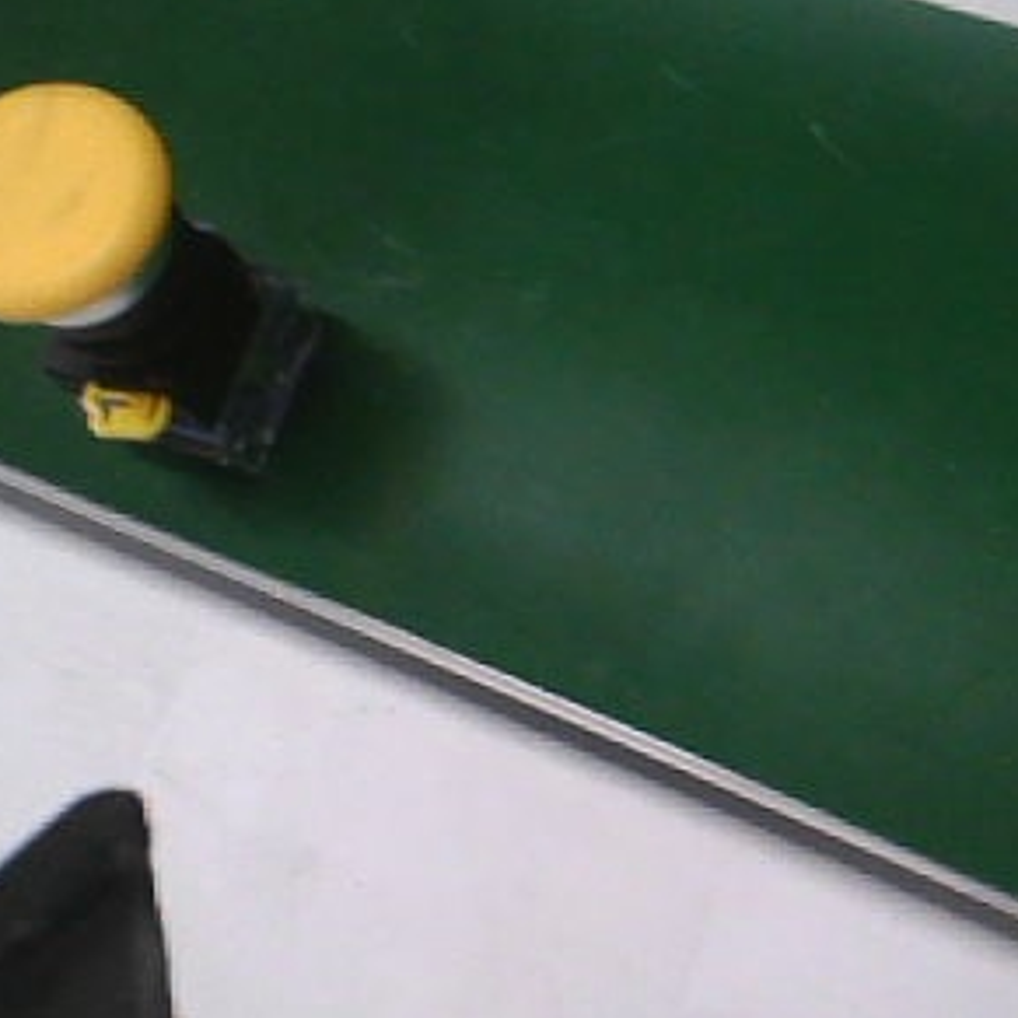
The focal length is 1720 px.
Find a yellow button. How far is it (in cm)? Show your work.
Pixel: (43, 208)
Edge pixels: (43, 85), (43, 320)
Apparent size = 320 - 85 = 235 px
True size: about 3.6 cm
Depth = focal length * true size / apparent size = 1720 * 3.6 / 235 = 26.3 cm
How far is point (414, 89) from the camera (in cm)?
33.9
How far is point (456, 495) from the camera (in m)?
0.308
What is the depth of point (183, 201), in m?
0.339
